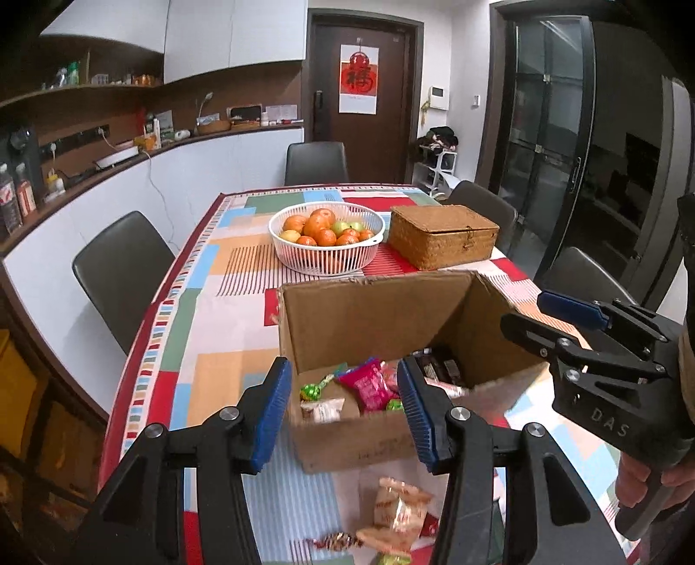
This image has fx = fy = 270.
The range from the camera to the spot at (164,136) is 1431 mm.
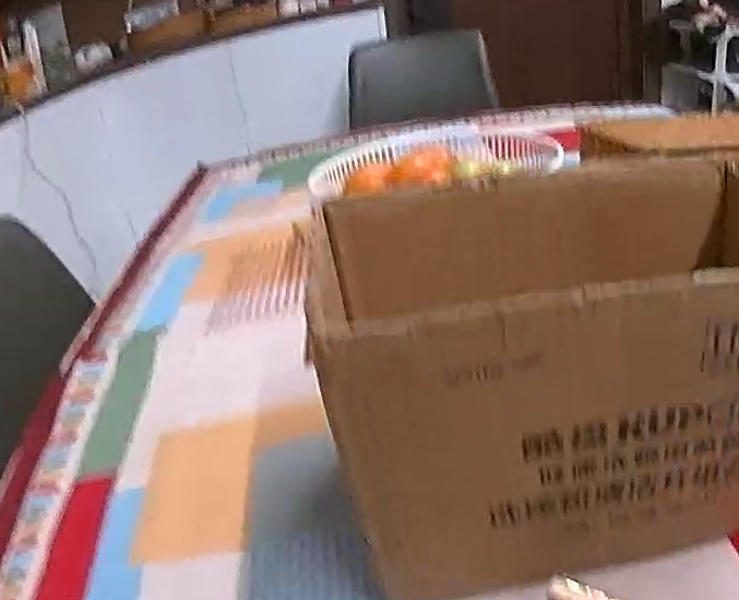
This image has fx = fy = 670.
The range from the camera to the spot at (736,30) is 1894 mm.
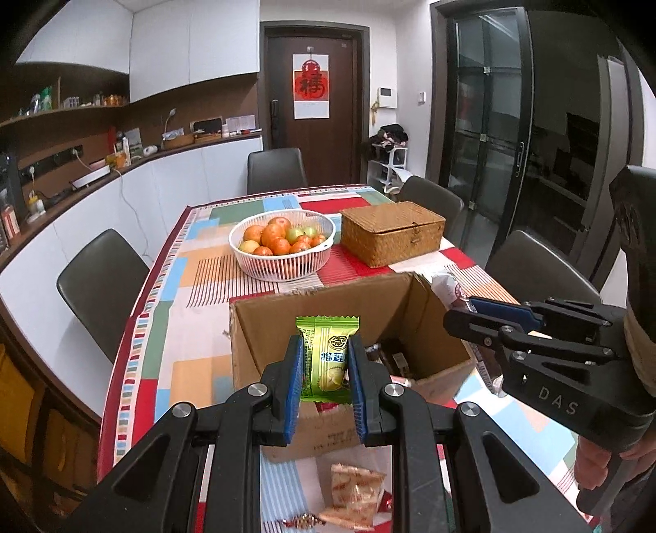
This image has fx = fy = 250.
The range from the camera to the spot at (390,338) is 380 mm.
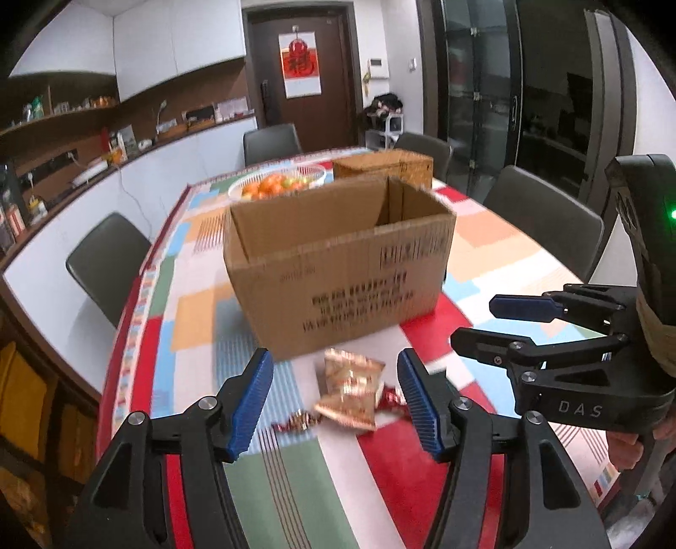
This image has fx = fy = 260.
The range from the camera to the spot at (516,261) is 410 mm.
